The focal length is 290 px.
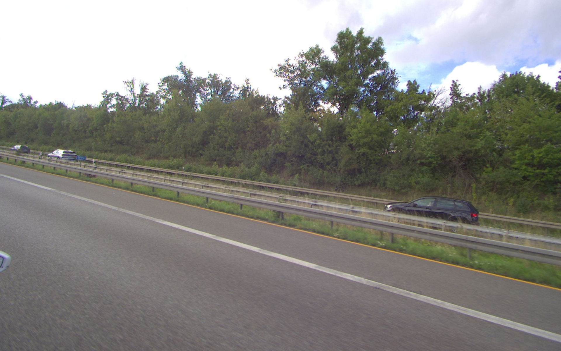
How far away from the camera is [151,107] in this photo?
60860 mm

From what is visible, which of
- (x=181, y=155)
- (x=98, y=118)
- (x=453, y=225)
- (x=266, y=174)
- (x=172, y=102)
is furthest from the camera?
(x=98, y=118)

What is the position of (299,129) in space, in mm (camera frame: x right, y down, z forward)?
(1827, -5533, 30726)

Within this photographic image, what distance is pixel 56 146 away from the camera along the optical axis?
56.2m

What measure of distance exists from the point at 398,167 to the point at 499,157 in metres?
7.09

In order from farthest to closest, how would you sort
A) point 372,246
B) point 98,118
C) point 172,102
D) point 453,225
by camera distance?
point 98,118, point 172,102, point 453,225, point 372,246

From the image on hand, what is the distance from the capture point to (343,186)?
1024 inches

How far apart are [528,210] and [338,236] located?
17809 millimetres

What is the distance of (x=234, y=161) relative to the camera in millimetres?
33160

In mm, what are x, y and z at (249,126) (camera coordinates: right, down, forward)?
(-3859, -6682, 35128)

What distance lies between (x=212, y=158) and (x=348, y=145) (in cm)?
1675

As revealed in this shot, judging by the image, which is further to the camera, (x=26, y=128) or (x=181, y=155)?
(x=26, y=128)

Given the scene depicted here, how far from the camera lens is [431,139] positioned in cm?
2384

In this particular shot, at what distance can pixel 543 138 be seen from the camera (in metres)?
19.8

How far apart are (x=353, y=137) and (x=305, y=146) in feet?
20.8

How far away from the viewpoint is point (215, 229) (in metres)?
7.79

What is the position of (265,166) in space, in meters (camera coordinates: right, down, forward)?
(-1.73, -1.69, 30.81)

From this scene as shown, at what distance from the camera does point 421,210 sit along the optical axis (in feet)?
46.4

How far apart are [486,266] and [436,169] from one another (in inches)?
742

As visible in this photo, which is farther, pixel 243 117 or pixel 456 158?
pixel 243 117

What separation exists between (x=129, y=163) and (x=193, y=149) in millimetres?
9904

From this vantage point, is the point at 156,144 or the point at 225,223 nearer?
the point at 225,223

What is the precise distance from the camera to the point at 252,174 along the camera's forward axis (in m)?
28.9
